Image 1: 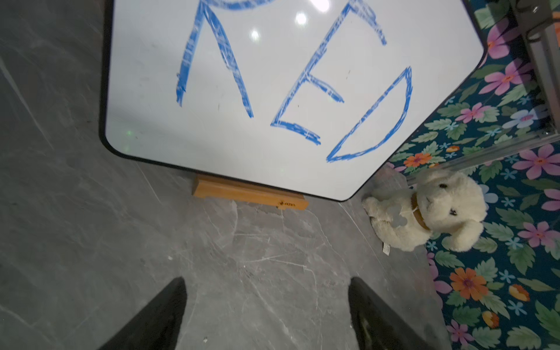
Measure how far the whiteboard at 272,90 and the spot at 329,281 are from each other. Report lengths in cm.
Approx. 35.0 centimetres.
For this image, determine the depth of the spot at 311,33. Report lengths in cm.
Approx. 19.0 centimetres.
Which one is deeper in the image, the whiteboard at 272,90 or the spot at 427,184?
The spot at 427,184.
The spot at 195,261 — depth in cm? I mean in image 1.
Approx. 26.5 centimetres.
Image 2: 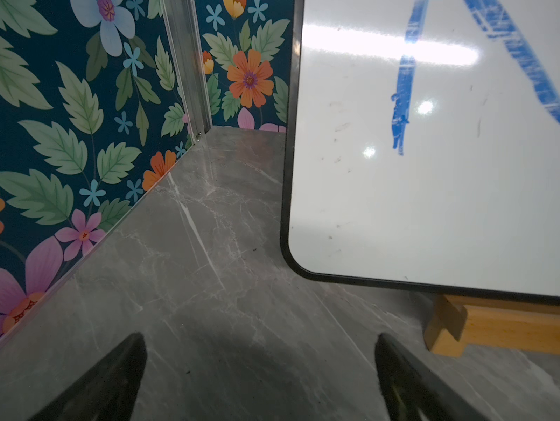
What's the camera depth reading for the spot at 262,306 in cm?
Approx. 19.5 centimetres.
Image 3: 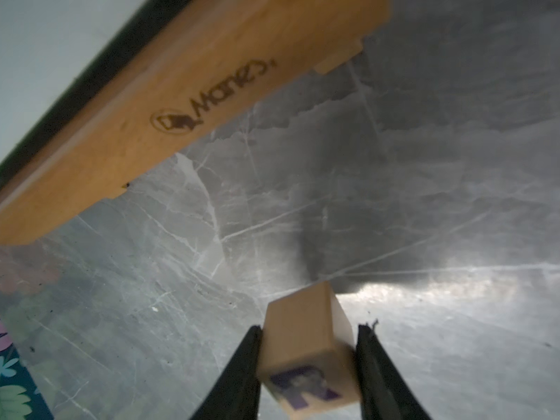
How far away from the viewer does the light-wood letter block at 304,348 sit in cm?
Approx. 7.7 centimetres.
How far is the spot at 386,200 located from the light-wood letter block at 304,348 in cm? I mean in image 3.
Approx. 6.3 centimetres.
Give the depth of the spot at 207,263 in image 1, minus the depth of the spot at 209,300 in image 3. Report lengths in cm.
11.3 centimetres.
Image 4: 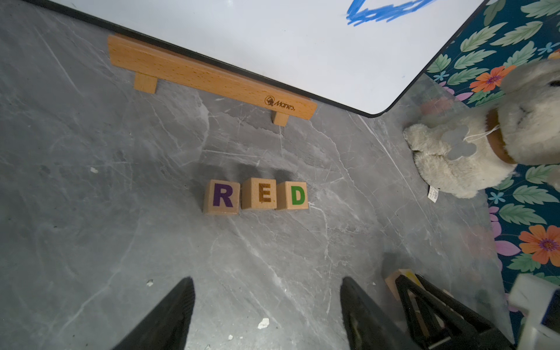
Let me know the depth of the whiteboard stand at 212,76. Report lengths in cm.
Approx. 17.3 centimetres.
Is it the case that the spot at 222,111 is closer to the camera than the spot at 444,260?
Yes.
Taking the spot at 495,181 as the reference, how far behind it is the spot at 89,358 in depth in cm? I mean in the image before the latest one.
Approx. 17.0 centimetres.
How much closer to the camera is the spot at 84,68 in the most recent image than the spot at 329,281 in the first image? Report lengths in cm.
20.5 centimetres.
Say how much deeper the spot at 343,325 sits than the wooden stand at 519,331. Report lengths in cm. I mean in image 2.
Approx. 5.5 centimetres.
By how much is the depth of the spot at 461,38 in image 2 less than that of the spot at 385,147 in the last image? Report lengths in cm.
24.8 centimetres.
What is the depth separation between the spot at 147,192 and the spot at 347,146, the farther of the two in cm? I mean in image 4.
Approx. 13.5 centimetres.
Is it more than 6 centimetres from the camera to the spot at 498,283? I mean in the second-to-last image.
Yes.
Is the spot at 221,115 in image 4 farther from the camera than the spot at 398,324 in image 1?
Yes.
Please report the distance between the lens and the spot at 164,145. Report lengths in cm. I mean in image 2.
Approx. 38.4 centimetres.
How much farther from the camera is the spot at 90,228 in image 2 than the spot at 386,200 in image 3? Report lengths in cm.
17.9 centimetres.
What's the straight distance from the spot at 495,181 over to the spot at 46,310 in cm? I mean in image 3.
Approx. 37.2 centimetres.
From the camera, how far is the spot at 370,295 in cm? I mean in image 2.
Approx. 20.5 centimetres.
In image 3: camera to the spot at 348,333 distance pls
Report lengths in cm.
Approx. 9.2 centimetres.
